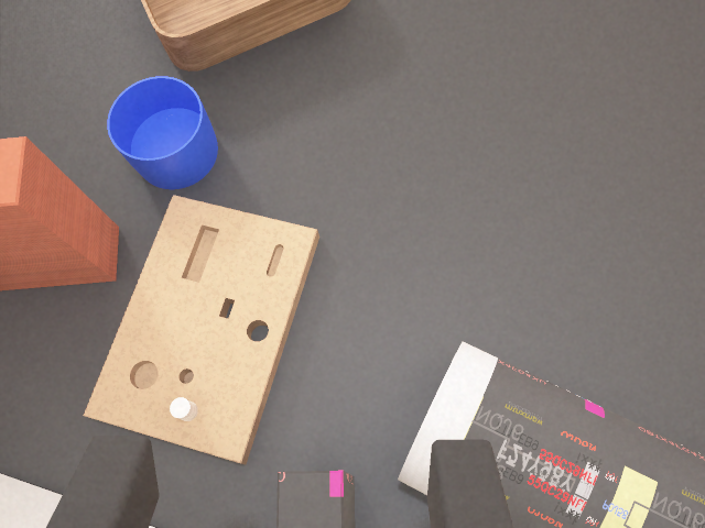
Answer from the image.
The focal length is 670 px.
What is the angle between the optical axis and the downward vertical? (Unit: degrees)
20 deg
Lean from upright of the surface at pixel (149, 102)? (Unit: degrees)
2 deg
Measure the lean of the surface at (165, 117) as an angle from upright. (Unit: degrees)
89 deg
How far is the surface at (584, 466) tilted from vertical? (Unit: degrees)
87 deg
